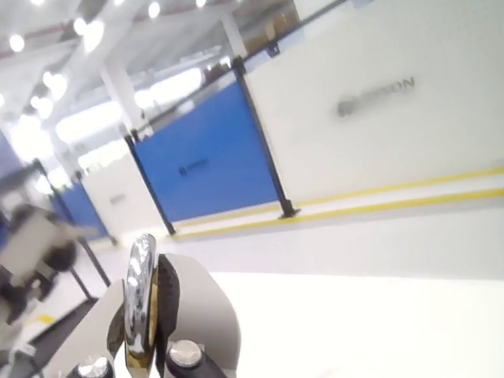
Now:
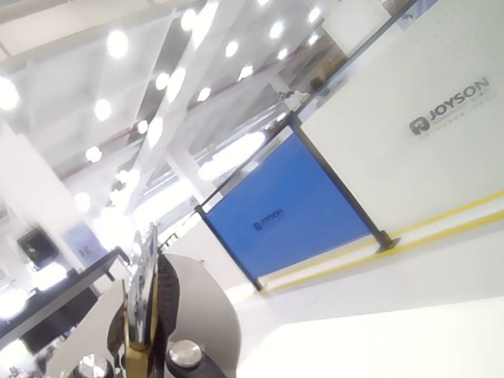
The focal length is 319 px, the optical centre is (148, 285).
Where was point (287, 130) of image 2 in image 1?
[229, 77]
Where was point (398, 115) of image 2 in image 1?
[330, 92]
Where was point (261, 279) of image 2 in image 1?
[175, 224]
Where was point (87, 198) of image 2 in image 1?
[2, 96]
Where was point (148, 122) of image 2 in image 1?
[86, 23]
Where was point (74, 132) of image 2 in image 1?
out of view
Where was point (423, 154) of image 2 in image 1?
[340, 136]
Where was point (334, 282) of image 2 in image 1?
[239, 238]
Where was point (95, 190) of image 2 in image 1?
[13, 88]
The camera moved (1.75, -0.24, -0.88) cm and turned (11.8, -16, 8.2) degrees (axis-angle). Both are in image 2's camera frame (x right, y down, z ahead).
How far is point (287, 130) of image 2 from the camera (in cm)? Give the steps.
Match in image 1: (229, 77)
Lens distortion: too large to triangulate
Depth: about 228.5 cm
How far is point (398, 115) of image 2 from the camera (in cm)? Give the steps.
Match in image 1: (330, 92)
Lens distortion: too large to triangulate
Depth: about 170.6 cm
